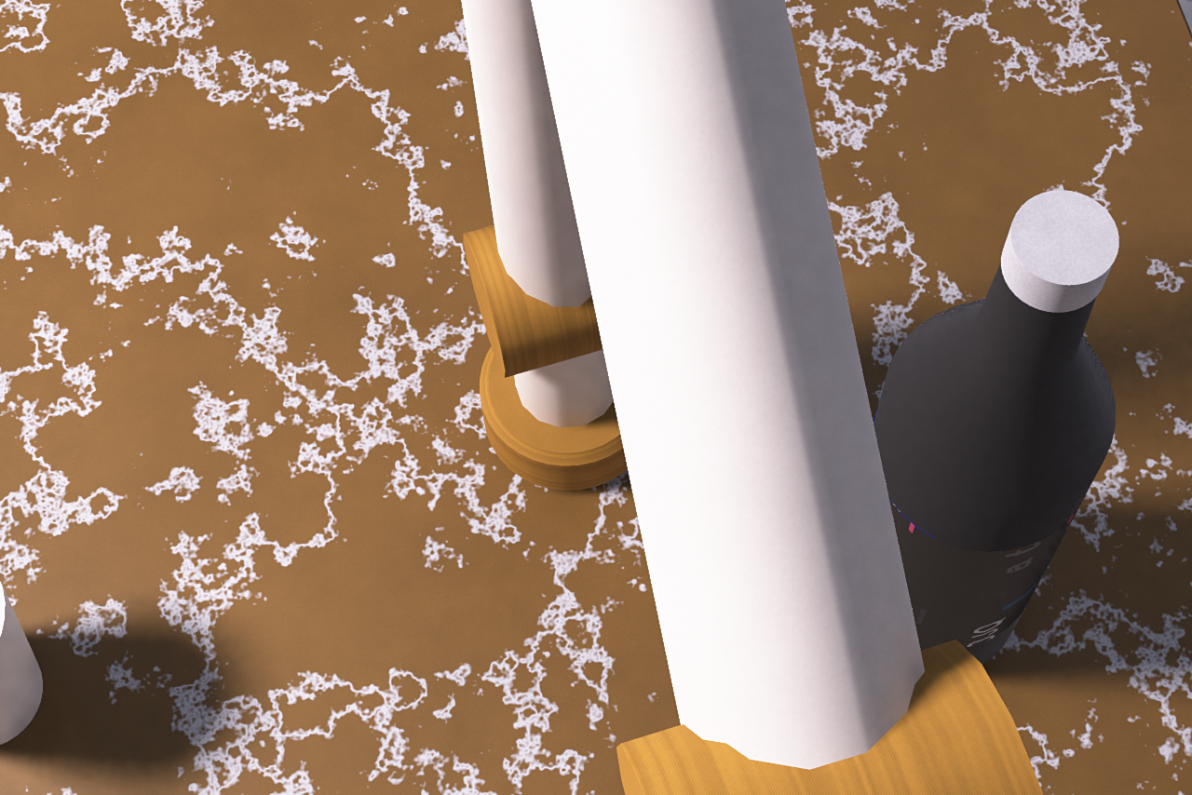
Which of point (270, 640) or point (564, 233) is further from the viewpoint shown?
point (270, 640)

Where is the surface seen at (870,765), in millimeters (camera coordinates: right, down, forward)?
(43, 58, 337)

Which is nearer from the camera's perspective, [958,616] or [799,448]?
[799,448]

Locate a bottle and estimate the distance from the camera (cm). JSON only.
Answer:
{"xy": [999, 426], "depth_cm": 65.6}

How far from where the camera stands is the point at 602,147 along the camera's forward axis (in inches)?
13.63

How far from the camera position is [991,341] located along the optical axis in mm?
633

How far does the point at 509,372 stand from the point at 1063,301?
24.9 cm

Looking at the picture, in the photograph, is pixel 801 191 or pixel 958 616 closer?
pixel 801 191

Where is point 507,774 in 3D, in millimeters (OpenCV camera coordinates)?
(-35, 148, 837)

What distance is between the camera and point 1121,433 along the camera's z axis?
892 mm

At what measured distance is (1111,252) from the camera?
23.16 inches

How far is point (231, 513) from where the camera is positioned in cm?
88.3

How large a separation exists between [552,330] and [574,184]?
410mm

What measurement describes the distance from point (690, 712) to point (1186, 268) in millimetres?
631

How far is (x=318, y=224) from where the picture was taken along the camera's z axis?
939 mm

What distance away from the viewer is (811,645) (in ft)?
1.110

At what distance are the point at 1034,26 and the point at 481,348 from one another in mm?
298

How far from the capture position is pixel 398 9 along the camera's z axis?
984 mm
